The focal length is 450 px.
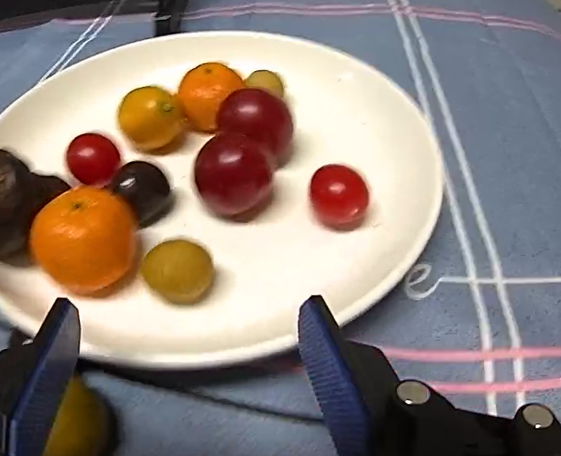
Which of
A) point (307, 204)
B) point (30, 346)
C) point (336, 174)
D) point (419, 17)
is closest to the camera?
point (30, 346)

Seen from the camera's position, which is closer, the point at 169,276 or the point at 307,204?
the point at 169,276

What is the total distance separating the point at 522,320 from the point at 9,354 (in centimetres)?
19.0

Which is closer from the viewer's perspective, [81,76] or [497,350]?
[497,350]

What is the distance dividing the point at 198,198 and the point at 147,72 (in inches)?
5.40

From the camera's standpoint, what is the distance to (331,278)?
0.194 metres

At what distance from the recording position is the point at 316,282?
0.634 ft

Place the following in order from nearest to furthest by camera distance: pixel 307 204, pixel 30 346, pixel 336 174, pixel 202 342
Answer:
pixel 30 346 → pixel 202 342 → pixel 336 174 → pixel 307 204

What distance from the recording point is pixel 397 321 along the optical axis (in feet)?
0.597

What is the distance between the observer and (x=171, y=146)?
0.254 metres

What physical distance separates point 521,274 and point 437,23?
0.258 meters

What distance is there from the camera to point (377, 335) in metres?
0.178

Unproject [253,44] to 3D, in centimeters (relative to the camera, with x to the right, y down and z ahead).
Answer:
(-1.6, -12.8, 29.7)

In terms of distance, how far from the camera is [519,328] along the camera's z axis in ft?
0.568

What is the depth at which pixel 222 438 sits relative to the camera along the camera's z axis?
150mm

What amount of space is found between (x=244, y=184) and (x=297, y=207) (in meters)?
0.037

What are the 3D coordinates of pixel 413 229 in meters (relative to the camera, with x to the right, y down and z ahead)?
(0.056, 0.001, 0.185)

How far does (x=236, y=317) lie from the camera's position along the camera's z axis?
180mm

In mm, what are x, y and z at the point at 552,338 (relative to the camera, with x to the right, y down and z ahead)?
(121, 49, 168)

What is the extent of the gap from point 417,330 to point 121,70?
0.822 ft

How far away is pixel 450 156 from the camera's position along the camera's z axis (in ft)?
0.811

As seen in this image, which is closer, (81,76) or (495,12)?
(81,76)

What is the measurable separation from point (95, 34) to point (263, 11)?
17.0cm
